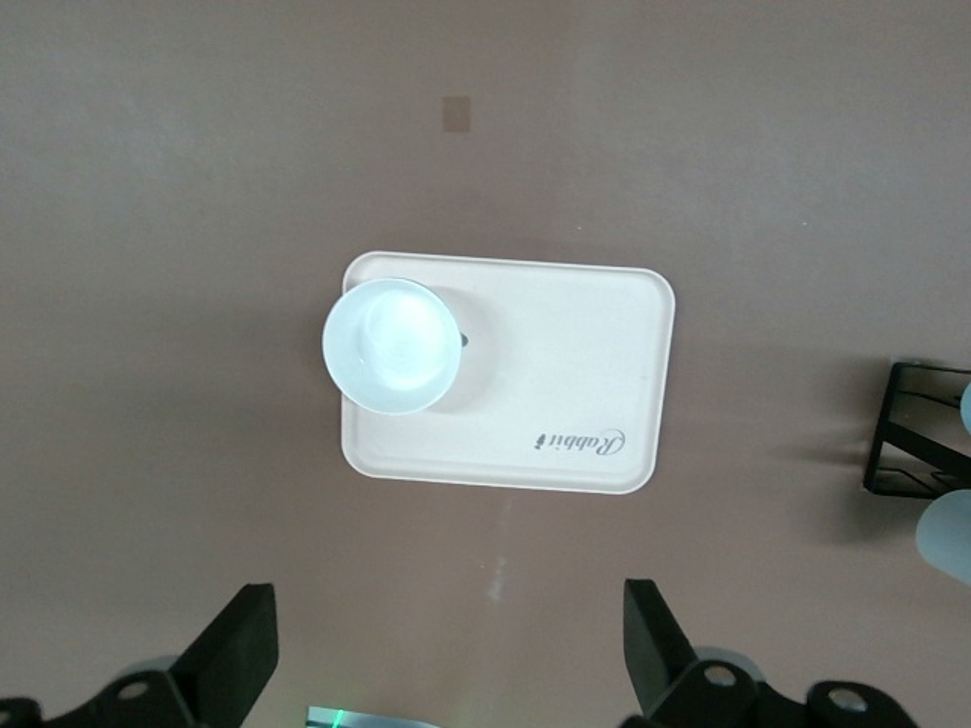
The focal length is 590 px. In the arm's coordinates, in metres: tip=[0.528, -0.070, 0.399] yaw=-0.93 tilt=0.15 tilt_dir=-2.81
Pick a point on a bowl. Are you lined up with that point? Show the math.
Bowl: pixel (390, 346)
Where the gripper would land: (498, 338)
Error right in the image ≈ -0.100 m
Error up in the image ≈ -0.004 m
Image right, in the arm's axes = (cos(yaw), sin(yaw)) = (cos(-0.93), sin(-0.93)) = (0.598, -0.802)
Image up, in the arm's axes = (-sin(yaw), cos(yaw)) = (0.802, 0.598)
Move = error right × image right + error up × image up = -0.100 × (0.598, -0.802) + (-0.004) × (0.802, 0.598) = (-0.063, 0.078) m
Target = tip + move = (0.528, -0.070) + (-0.063, 0.078) = (0.465, 0.008) m
Length of the move = √((-0.063)² + 0.078²) = 0.100 m
Lined up (within 0.02 m)? 0.100 ≥ 0.02, so no
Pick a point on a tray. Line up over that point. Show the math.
Tray: pixel (577, 381)
Where the gripper would land: (498, 338)
Error right in the image ≈ 0.075 m
Error up in the image ≈ -0.043 m
Image right, in the arm's axes = (cos(yaw), sin(yaw)) = (cos(-0.93), sin(-0.93)) = (0.598, -0.802)
Image up, in the arm's axes = (-sin(yaw), cos(yaw)) = (0.802, 0.598)
Move = error right × image right + error up × image up = 0.075 × (0.598, -0.802) + (-0.043) × (0.802, 0.598) = (0.010, -0.086) m
Target = tip + move = (0.528, -0.070) + (0.010, -0.086) = (0.538, -0.156) m
Length of the move = √(0.010² + (-0.086)²) = 0.087 m
Lined up to begin with (within 0.02 m)? 0.087 ≥ 0.02, so no
